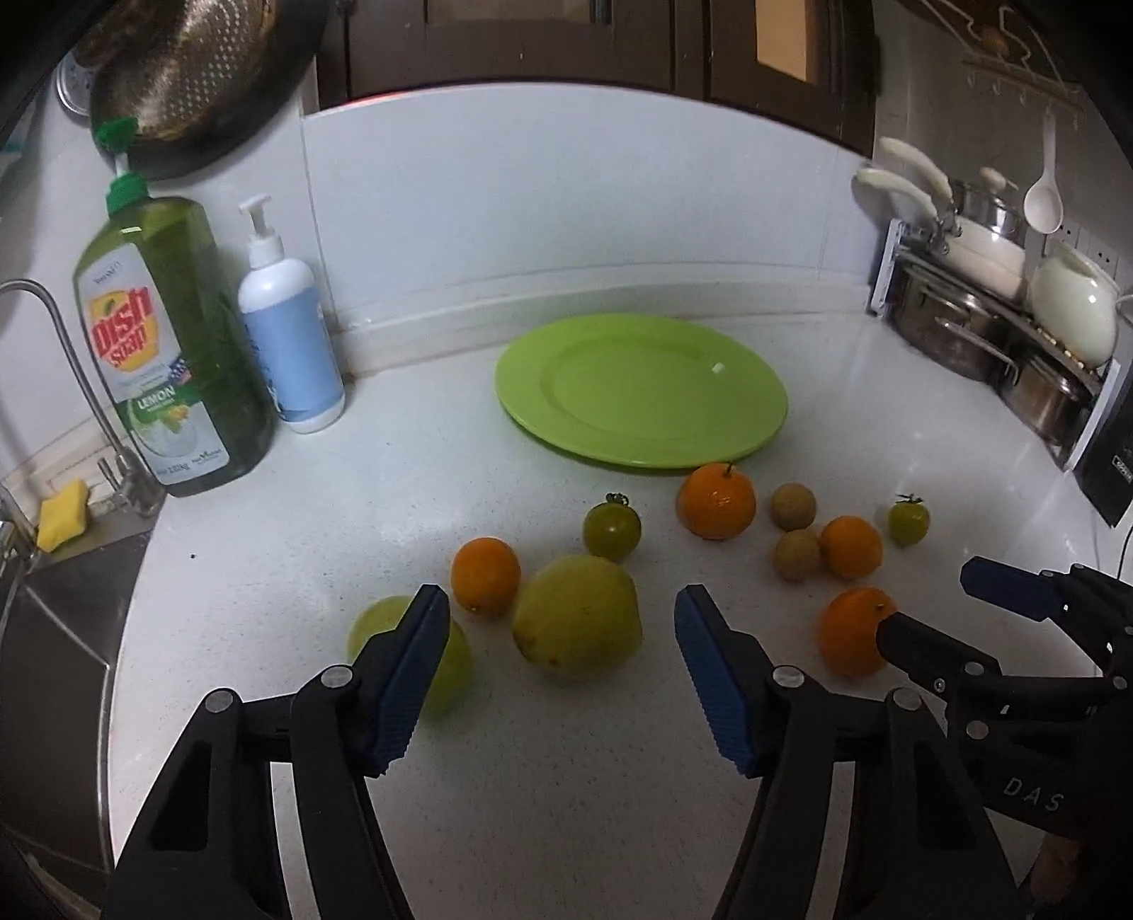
Operator: Is the large green fruit at (576,624) less broad than 88 mm? (yes/no)
Robot: Yes
Operator: I need the green dish soap bottle at the large green fruit at (576,624). Do I move it left or right in the picture?
Robot: Right
Operator: In the image, to move the green dish soap bottle to the large green fruit at (576,624), is the direction down or up?
Robot: Down
Operator: Does moving the green dish soap bottle to where the large green fruit at (576,624) is mean moving it farther from the camera or closer to the camera?
Robot: Closer
